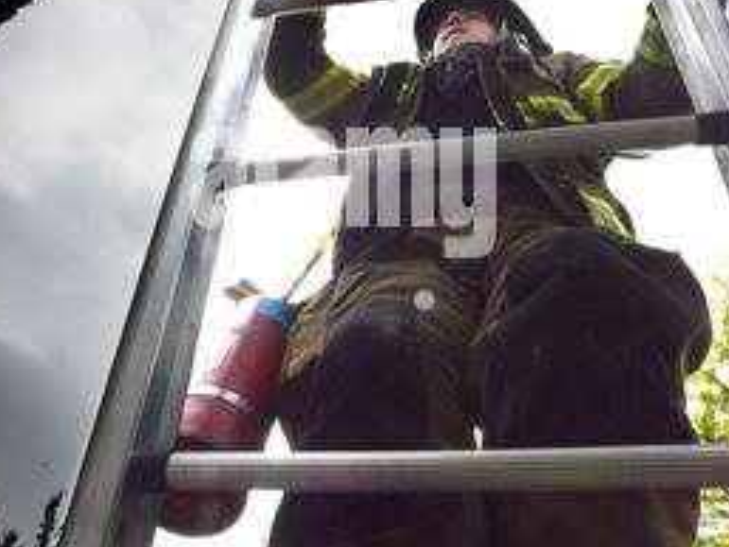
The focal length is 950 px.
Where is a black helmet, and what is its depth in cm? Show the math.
Pixel: (475, 1)
Endpoints: (418, 9), (531, 21)
Span in the image = sqrt((531 - 418)^2 + (21 - 9)^2) = 114 px
Physical span ≈ 26.4 cm
Depth = focal length * physical span / span in the image = 950 * 26.4 / 114 = 220.0 cm
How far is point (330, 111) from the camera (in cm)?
176.9
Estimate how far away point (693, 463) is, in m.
0.779
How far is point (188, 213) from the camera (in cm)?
101.9
